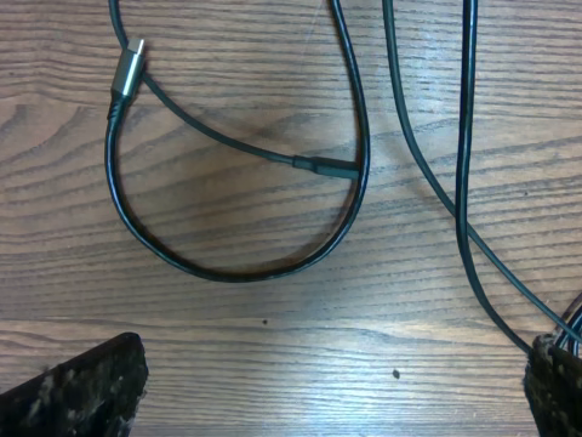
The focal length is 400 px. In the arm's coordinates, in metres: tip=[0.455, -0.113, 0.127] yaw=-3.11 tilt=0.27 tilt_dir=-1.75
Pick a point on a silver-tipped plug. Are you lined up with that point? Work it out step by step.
Silver-tipped plug: pixel (130, 61)
Going straight down, the gripper lands at: (325, 234)
Error right in the image ≈ -0.096 m
Error up in the image ≈ 0.089 m
Image right, in the arm's axes = (cos(yaw), sin(yaw)) = (cos(-3.11), sin(-3.11)) = (-1.000, -0.032)
Image up, in the arm's axes = (-sin(yaw), cos(yaw)) = (0.032, -1.000)
Move = error right × image right + error up × image up = -0.096 × (-1.000, -0.032) + 0.089 × (0.032, -1.000) = (0.099, -0.086) m
Goal = tip + move = (0.455, -0.113) + (0.099, -0.086) = (0.554, -0.199) m
Length of the move = √(0.099² + (-0.086)²) = 0.131 m
Lined up (within 0.02 m)? 0.131 ≥ 0.02, so no
